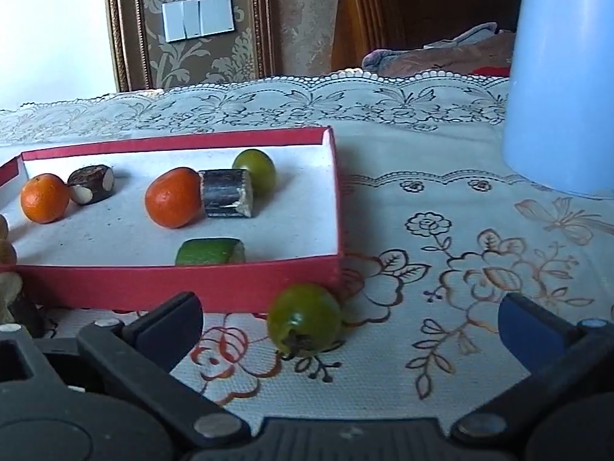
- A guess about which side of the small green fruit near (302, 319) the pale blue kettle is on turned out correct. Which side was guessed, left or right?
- Right
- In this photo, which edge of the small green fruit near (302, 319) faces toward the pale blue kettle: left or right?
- Right
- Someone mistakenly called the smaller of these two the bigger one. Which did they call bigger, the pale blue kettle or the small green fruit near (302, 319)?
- The small green fruit
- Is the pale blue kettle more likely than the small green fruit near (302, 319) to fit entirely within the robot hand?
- No
